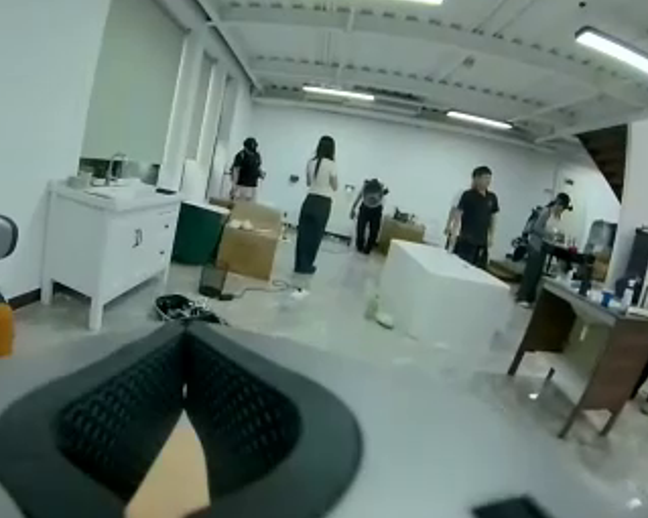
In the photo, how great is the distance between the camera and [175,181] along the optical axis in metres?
3.19

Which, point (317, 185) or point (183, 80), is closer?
point (183, 80)

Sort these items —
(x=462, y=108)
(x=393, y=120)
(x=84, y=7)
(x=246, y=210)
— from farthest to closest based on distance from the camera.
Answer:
1. (x=393, y=120)
2. (x=462, y=108)
3. (x=246, y=210)
4. (x=84, y=7)

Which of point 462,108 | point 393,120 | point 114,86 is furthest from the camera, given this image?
point 393,120

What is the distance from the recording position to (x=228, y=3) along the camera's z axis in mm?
2552

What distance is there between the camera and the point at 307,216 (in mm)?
3764

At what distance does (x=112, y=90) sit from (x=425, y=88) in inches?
184.64

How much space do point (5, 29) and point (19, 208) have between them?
977 mm

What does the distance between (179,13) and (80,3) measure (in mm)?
1572

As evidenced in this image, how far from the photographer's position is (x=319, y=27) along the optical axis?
280.1 cm

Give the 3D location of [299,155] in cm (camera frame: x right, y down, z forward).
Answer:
(-37.8, -191.0, 561.5)

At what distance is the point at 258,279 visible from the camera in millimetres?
3238

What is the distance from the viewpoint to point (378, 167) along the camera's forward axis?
18.952 ft

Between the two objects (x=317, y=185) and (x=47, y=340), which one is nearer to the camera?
(x=47, y=340)

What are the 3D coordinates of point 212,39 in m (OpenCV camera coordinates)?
(-1.201, -2.739, 3.009)

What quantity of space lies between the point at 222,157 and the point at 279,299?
287.6 centimetres

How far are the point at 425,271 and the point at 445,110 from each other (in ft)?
12.58

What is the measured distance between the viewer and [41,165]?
112.9 centimetres

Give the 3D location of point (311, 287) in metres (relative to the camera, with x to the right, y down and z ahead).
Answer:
(-0.124, 0.304, 3.450)

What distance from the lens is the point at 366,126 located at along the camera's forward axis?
18.210 ft

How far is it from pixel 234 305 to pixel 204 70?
10.088ft

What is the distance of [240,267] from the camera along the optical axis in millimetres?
3174

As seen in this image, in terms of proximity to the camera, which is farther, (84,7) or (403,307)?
(403,307)
